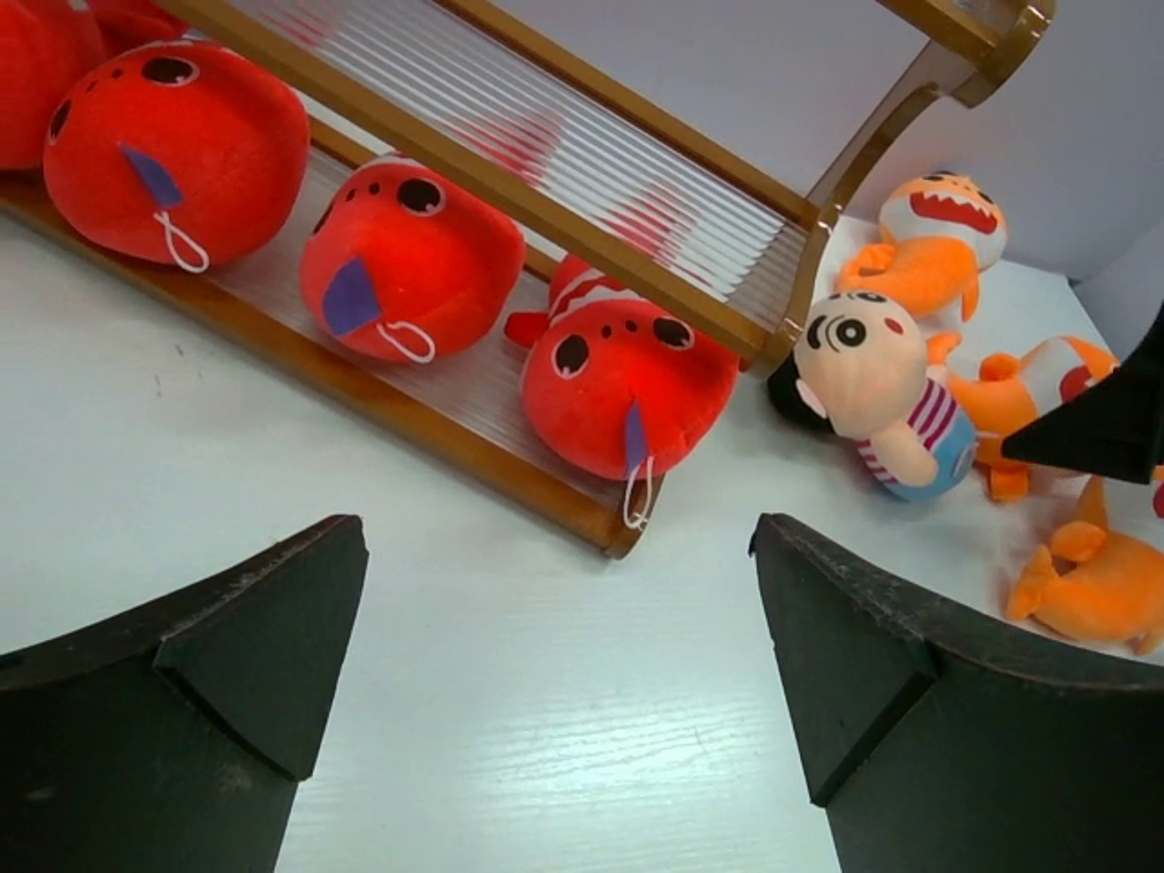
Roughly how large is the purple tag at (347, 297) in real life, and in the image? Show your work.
True size: about 2.7 cm
Endpoints: (323, 309), (374, 285)
Size in pixels = sqrt((374 - 323)^2 + (309 - 285)^2) = 56 px
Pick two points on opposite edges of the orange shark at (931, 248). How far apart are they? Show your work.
True size: about 10.7 cm
Endpoints: (879, 224), (980, 271)
Size in pixels = sqrt((980 - 879)^2 + (271 - 224)^2) = 111 px
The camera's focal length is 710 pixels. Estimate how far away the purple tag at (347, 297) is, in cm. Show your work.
Distance from the camera = focal length * true size / size in pixels = 710 * 2.7 / 56 = 34.2 cm
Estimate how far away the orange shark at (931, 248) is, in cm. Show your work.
Distance from the camera = focal length * true size / size in pixels = 710 * 10.7 / 111 = 68.4 cm
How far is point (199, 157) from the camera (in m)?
0.325
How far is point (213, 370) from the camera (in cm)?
38.9
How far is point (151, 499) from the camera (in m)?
0.341
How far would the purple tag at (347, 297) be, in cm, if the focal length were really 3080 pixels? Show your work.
Distance from the camera = focal length * true size / size in pixels = 3080 * 2.7 / 56 = 148.5 cm
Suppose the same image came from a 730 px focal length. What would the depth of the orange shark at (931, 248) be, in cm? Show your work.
Distance from the camera = focal length * true size / size in pixels = 730 * 10.7 / 111 = 70.4 cm
